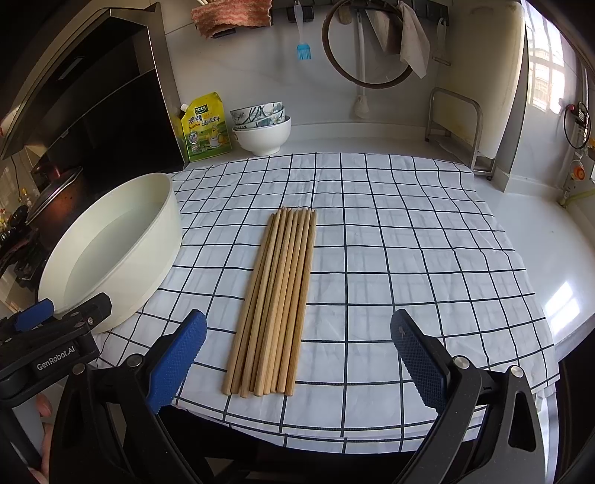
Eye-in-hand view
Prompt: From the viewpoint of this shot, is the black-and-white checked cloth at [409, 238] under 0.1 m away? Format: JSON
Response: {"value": false}

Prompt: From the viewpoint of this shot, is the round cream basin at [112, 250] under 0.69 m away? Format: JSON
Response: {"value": true}

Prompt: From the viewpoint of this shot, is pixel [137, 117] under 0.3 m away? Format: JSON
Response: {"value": false}

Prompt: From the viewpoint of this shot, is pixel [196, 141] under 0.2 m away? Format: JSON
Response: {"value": false}

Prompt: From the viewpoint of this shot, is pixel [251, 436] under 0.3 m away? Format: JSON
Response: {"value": true}

